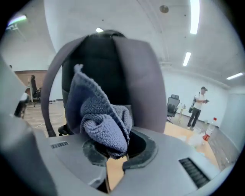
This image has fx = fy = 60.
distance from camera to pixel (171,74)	3121 mm
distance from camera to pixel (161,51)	2341 mm
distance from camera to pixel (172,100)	1916 mm
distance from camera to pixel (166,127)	449 mm
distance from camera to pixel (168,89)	3303 mm
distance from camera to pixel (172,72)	3057 mm
